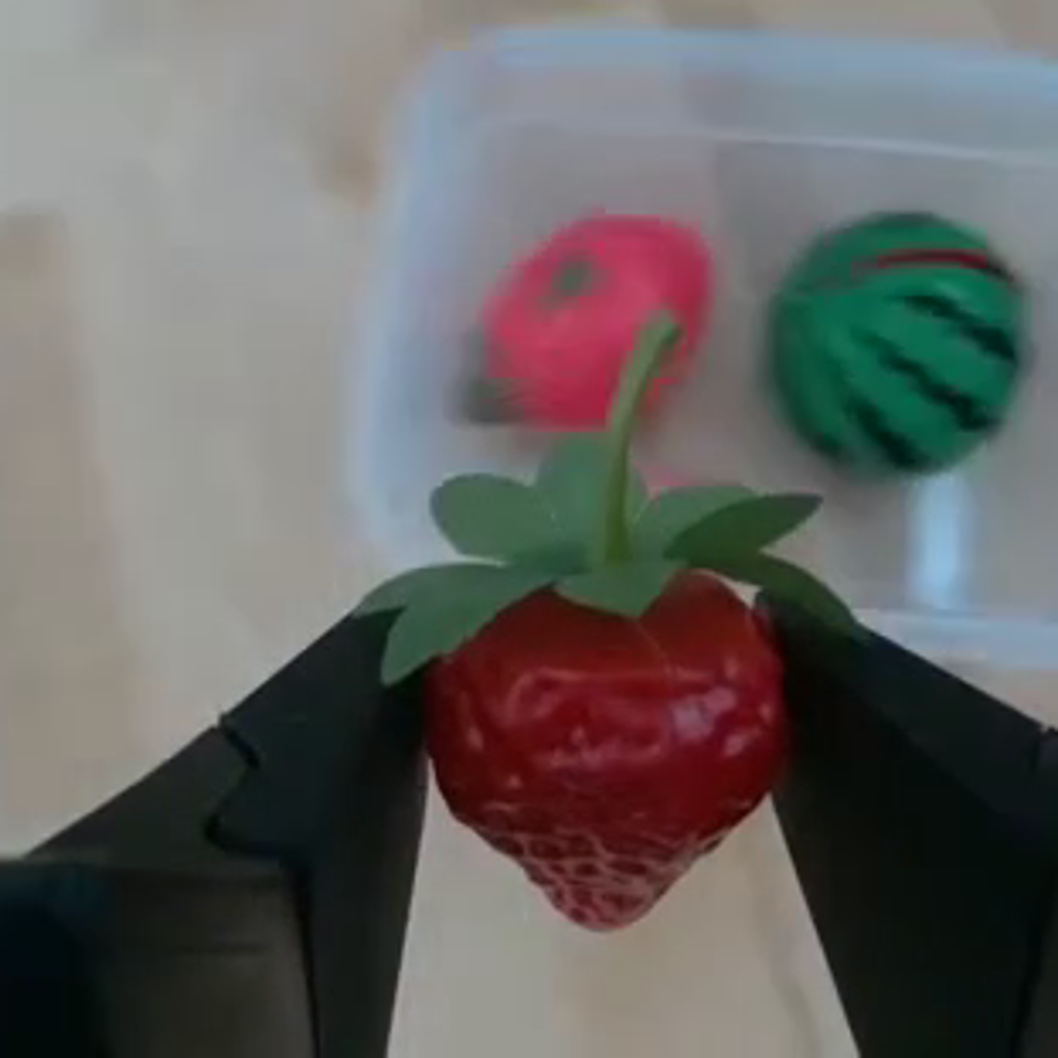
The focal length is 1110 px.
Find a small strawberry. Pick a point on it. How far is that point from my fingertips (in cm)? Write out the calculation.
Where the fingertips would meet: pixel (607, 649), depth ≈ 11.0 cm
Small strawberry: pixel (590, 648), depth ≈ 9.0 cm
Ahead = object depth - fingertip depth = 9.0 - 11.0 = -2.0 cm
Right of the fingertips ≈ -0.3 cm
Down from the fingertips ≈ -0.3 cm
Distance = sqrt(ahead^2 + right^2 + down^2) = sqrt((-2.0)^2 + (-0.3)^2 + (-0.3)^2) = 2.0 cm
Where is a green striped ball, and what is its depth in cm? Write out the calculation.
Position in the image: (899, 297)
Opposite edges: (898, 216), (898, 474)
Size in the image = 474 - 216 = 258 px
Physical size ≈ 6.0 cm
Distance = focal length * physical size / size in the image = 1110 * 6.0 / 258 = 25.8 cm
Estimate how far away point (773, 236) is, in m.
0.31
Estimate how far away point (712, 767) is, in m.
0.09
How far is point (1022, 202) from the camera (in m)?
0.31
